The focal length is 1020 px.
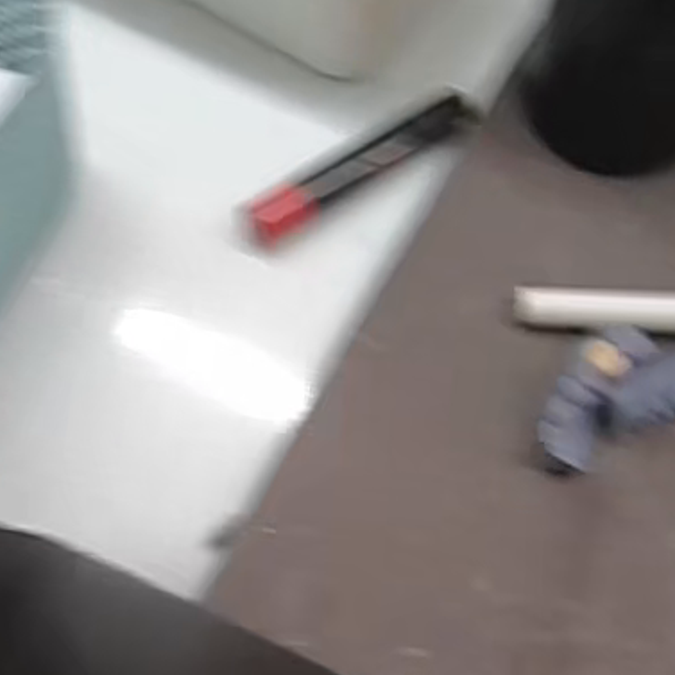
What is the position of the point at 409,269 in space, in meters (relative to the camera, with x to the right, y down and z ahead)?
(0.023, -0.022, 0.332)

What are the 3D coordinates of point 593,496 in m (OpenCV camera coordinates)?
(0.077, 0.047, 0.311)

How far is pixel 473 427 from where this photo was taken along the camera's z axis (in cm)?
31.7

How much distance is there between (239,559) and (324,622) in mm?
30

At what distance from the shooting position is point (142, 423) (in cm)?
32.5

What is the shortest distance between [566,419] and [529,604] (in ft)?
0.177

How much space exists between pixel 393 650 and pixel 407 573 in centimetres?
2.2

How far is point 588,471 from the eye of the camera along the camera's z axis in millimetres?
313

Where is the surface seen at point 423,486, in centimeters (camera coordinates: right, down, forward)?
(2.6, 4.4, 31.0)

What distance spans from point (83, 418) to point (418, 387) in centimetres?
10.6

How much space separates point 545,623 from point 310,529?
0.071 meters

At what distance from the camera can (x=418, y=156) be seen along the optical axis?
0.348 m

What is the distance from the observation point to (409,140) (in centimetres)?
35.2

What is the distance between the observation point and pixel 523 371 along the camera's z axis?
1.062ft

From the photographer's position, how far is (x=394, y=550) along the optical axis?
0.302 meters

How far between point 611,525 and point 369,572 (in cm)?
7.4

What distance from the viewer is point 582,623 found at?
11.66 inches

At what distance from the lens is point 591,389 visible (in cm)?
30.7
